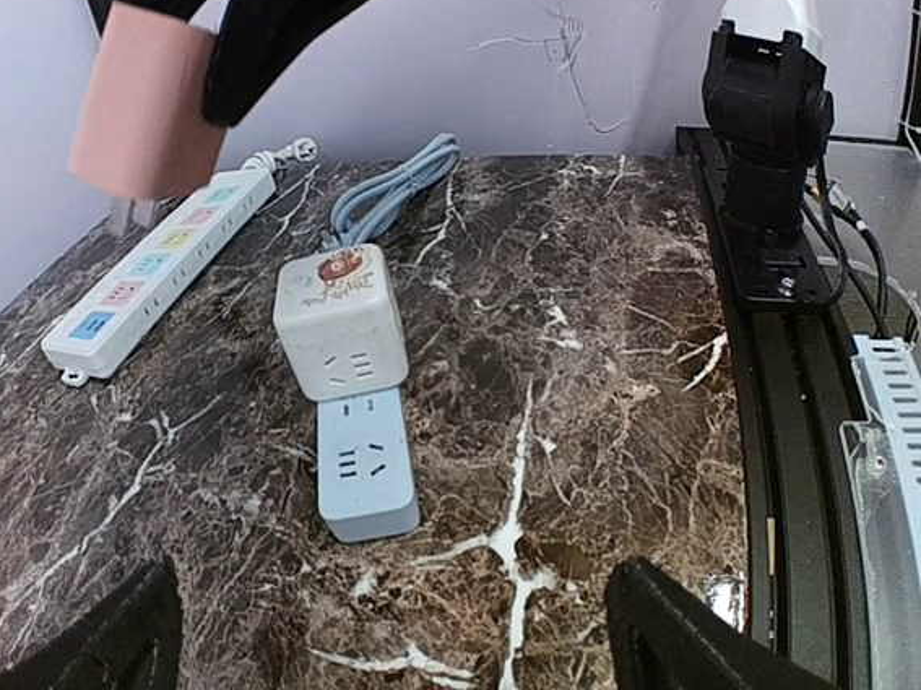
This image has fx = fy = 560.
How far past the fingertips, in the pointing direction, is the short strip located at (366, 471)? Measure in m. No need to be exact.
roughly 0.13 m
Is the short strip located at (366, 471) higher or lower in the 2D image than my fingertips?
higher
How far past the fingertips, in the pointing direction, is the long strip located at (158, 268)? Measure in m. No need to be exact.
roughly 0.37 m
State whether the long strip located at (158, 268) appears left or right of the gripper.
left
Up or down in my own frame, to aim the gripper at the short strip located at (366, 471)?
down
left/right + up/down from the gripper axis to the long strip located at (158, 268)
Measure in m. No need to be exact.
left: 0.20 m / down: 0.07 m
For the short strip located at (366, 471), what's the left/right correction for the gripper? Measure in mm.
left: 13 mm
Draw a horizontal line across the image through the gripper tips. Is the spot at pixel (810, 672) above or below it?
below
